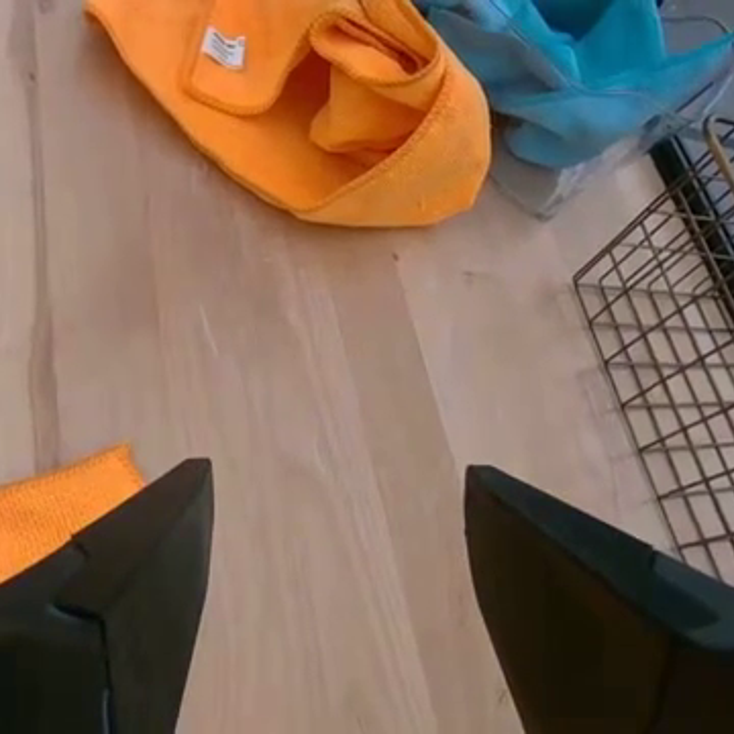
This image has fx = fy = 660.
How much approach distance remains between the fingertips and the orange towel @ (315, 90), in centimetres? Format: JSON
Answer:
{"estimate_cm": 29.7}
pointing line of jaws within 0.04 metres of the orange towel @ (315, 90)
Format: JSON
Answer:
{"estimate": false}
